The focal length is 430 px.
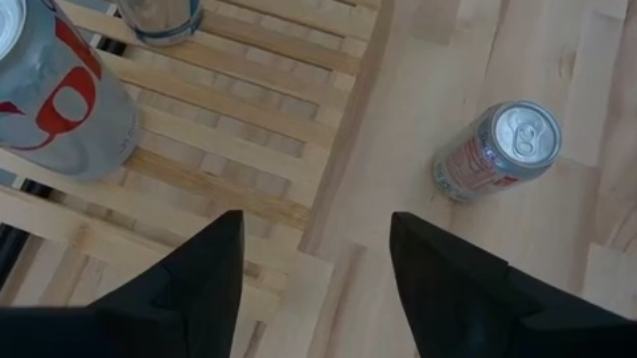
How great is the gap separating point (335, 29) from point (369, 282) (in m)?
0.242

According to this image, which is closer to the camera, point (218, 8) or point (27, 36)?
point (27, 36)

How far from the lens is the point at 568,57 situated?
1.634ft

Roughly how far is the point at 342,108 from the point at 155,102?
0.414 ft

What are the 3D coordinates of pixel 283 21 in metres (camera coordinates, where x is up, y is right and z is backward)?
(0.111, -0.025, -0.296)

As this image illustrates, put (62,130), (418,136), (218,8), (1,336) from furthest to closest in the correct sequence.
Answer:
(418,136)
(218,8)
(62,130)
(1,336)

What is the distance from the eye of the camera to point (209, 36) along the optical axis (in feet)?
0.931

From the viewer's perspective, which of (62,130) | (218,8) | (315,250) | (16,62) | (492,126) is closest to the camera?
(16,62)

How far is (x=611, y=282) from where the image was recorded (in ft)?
1.445

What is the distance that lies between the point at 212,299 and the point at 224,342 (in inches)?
0.63

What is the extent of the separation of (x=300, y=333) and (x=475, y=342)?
0.352 metres

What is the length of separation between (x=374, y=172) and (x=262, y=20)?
0.207m

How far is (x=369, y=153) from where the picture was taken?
0.450 metres

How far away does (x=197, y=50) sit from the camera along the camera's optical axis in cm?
27.7

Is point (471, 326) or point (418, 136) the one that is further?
point (418, 136)

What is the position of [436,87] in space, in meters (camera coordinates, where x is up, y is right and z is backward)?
(0.100, 0.129, -0.475)

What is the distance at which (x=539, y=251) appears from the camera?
1.448 feet

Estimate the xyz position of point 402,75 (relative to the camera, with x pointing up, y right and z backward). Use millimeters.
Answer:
(114, 92, -475)

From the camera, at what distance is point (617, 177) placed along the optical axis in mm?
467

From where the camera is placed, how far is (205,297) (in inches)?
2.62

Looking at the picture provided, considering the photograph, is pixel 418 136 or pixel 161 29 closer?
pixel 161 29

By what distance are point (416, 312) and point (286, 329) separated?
1.085 ft

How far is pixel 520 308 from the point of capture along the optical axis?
0.064m
